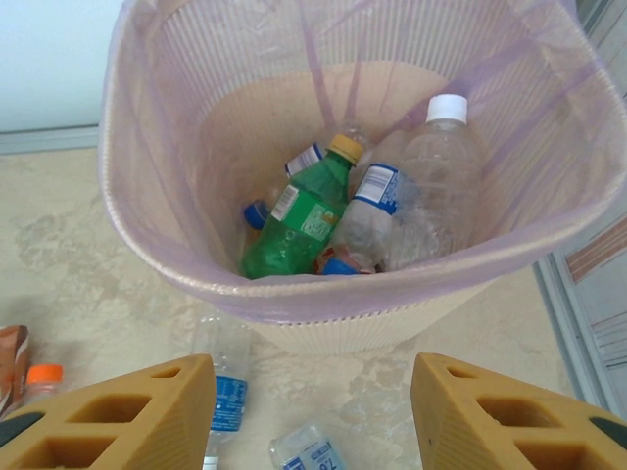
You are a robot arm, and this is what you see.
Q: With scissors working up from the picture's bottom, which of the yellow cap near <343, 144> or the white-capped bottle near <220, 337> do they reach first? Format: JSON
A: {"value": "the white-capped bottle"}
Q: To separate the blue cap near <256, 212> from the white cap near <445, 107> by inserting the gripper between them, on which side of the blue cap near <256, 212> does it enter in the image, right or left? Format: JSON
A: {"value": "right"}
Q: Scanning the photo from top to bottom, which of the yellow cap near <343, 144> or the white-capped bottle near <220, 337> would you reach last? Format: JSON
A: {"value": "the white-capped bottle"}
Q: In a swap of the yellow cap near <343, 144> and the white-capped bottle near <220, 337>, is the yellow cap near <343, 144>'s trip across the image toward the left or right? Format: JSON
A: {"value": "left"}
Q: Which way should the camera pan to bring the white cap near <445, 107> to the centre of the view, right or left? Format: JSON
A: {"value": "right"}
